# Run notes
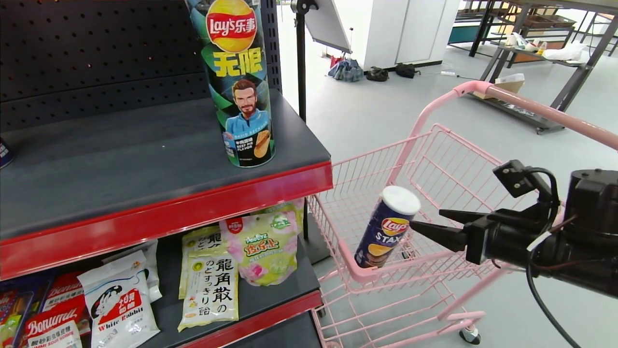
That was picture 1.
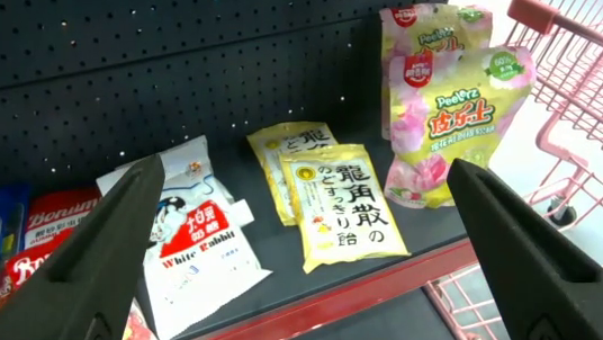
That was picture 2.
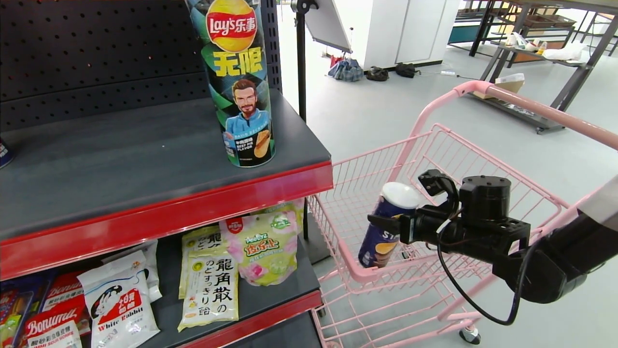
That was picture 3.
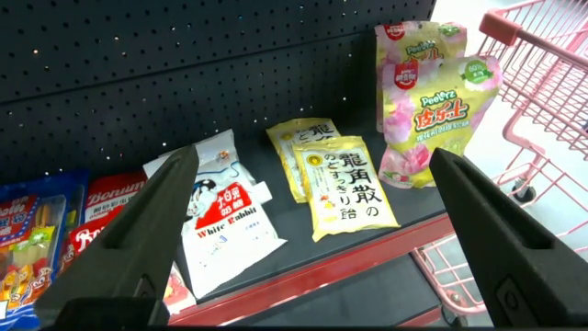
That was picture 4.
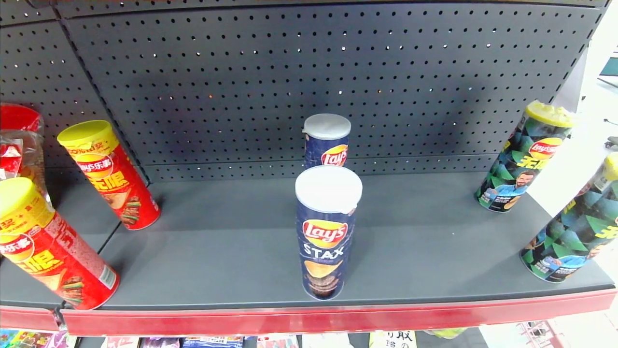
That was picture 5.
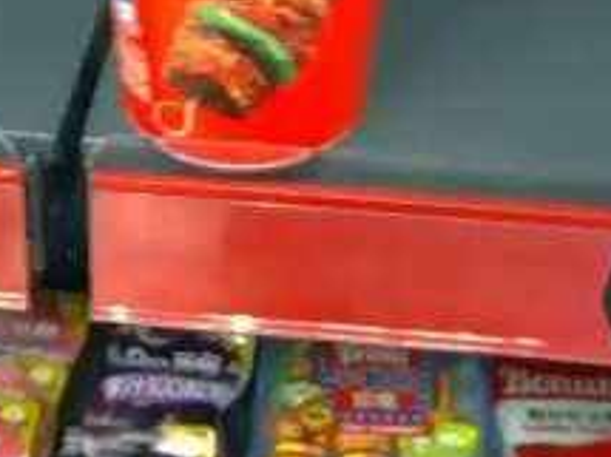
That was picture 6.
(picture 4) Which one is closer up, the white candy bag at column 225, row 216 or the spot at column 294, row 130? The white candy bag at column 225, row 216
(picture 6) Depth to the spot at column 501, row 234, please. Around 23.4 centimeters
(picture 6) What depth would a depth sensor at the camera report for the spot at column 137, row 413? Around 63.0 centimeters
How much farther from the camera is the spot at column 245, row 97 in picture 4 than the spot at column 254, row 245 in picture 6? 30.6 centimeters
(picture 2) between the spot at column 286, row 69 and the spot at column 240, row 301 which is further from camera The spot at column 286, row 69
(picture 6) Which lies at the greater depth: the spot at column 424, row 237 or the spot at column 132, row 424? The spot at column 132, row 424
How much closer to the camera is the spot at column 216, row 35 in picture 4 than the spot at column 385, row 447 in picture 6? 15.7 centimeters
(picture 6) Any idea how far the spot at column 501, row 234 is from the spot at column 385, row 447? Around 40.1 centimeters
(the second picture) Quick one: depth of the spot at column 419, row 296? Around 85.2 centimeters
